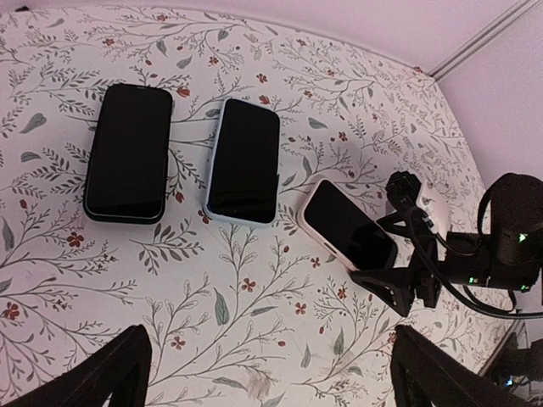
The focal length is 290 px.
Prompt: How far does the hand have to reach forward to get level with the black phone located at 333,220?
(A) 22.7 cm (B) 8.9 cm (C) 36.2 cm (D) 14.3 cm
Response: (A)

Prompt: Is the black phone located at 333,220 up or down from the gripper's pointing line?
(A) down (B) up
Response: (A)

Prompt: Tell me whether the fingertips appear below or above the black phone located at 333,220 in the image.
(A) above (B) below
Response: (B)

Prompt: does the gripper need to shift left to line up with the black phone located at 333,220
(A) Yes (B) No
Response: (B)

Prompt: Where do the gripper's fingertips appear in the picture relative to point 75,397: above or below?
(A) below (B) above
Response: (B)

